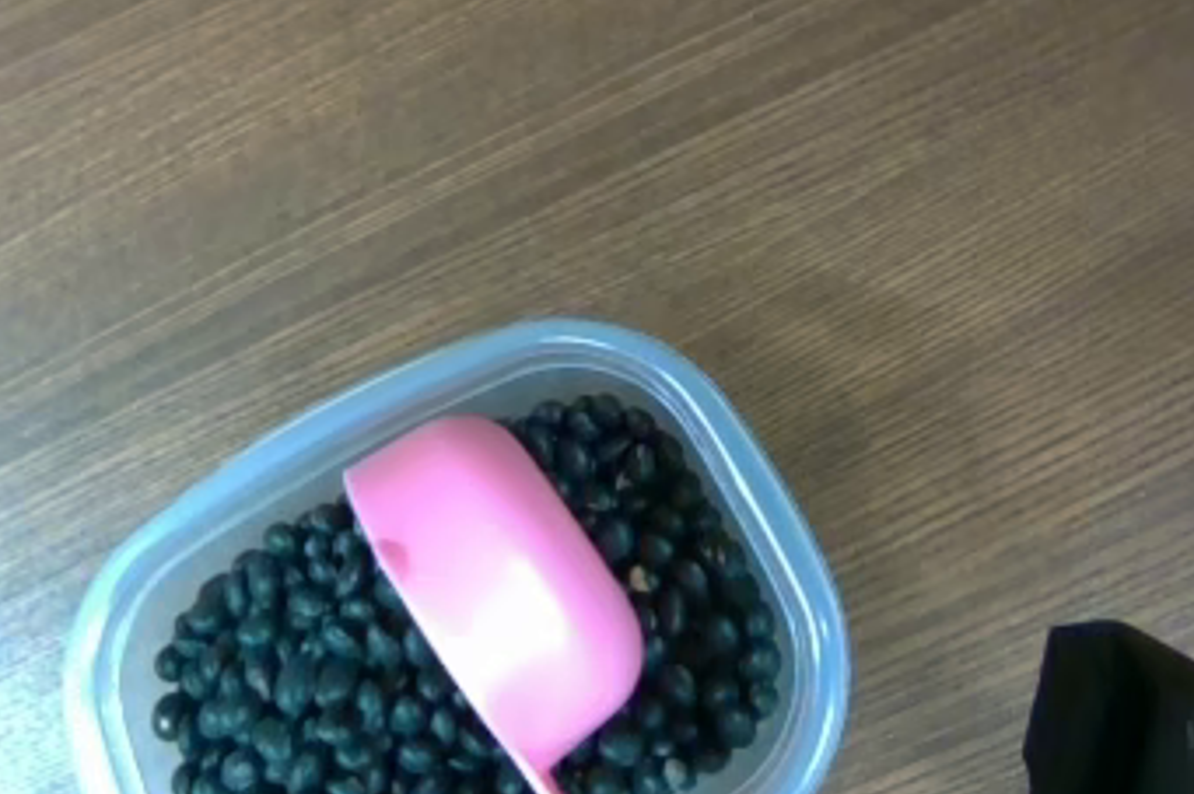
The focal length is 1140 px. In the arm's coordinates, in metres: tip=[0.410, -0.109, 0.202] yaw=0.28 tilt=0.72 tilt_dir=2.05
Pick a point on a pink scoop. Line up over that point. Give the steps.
Pink scoop: at (484, 554)
Where the gripper would land: (638, 618)
Offset right in the picture ≈ -0.027 m
Offset up in the picture ≈ 0.012 m
Picture right, in the arm's axes = (cos(yaw), sin(yaw)) = (cos(0.28), sin(0.28)) = (0.961, 0.276)
Picture up, in the arm's axes = (-sin(yaw), cos(yaw)) = (-0.276, 0.961)
Move = offset right · picture right + offset up · picture up = -0.027 · (0.961, 0.276) + 0.012 · (-0.276, 0.961) = (-0.029, 0.004) m
Goal = tip + move = (0.410, -0.109) + (-0.029, 0.004) = (0.381, -0.105) m
Distance to move = √((-0.029)² + 0.004²) = 0.029 m
Lined up to begin with (within 0.02 m)? 0.029 ≥ 0.02, so no
